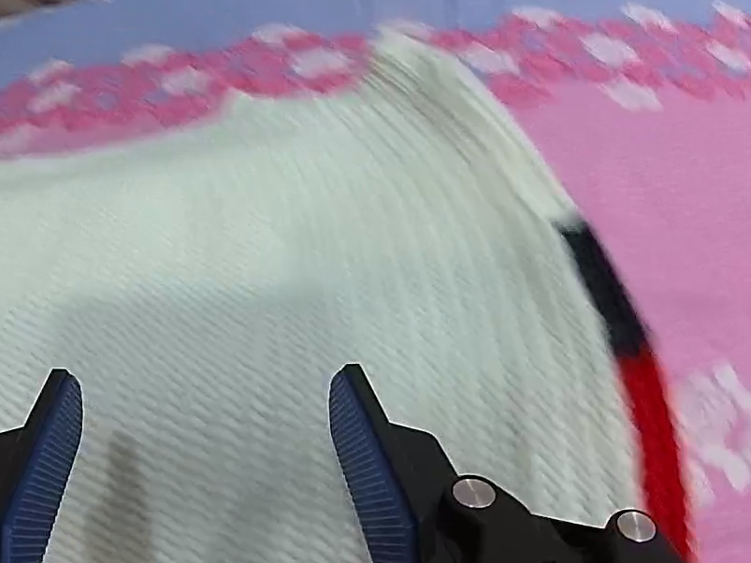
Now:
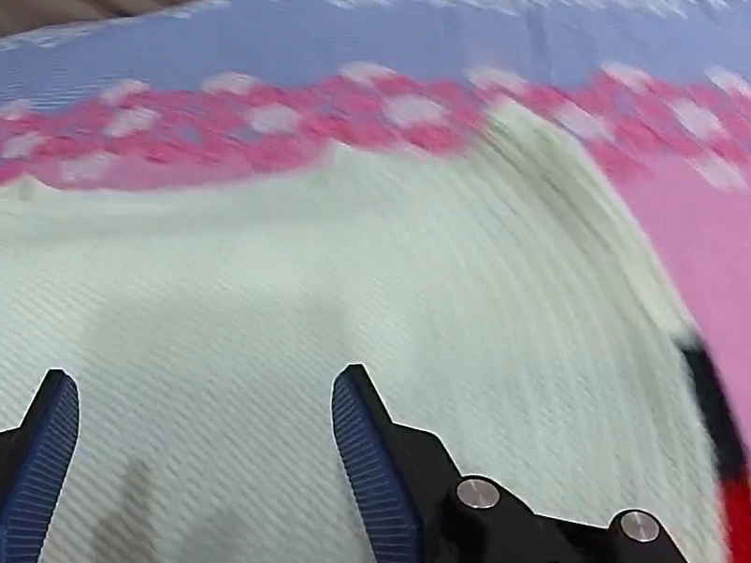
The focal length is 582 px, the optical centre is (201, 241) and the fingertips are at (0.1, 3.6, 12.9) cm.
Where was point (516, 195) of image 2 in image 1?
[400, 117]
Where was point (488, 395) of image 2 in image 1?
[362, 297]
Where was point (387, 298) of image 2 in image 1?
[269, 218]
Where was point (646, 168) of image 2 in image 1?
[552, 95]
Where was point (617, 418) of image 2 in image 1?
[495, 303]
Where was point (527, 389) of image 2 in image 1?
[399, 285]
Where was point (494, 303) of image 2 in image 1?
[370, 213]
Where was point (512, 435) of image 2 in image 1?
[385, 329]
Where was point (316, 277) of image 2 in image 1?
[201, 204]
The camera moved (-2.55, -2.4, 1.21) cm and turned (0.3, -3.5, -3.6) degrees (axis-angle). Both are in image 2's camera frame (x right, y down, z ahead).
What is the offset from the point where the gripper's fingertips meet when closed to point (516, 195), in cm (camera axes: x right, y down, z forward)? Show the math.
Same point in image 1: (400, 117)
Lens distortion: too large to triangulate
Depth by eye ≈ 19.2 cm
Right of the camera ≈ 11.6 cm
Down from the camera ≈ -1.7 cm
From the fingertips = (right, down, depth) − fingertips = (11.6, -1.7, 19.2) − (0.1, 3.6, 12.9) = (11.5, -5.3, 6.3) cm
Between the fingers? no
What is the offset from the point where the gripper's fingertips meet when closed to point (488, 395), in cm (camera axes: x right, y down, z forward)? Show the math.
Same point in image 1: (362, 297)
Lens distortion: too large to triangulate
Depth by eye ≈ 14.1 cm
Right of the camera ≈ 7.8 cm
Down from the camera ≈ 4.2 cm
From the fingertips = (right, down, depth) − fingertips = (7.8, 4.2, 14.1) − (0.1, 3.6, 12.9) = (7.7, 0.6, 1.2) cm
Between the fingers? no
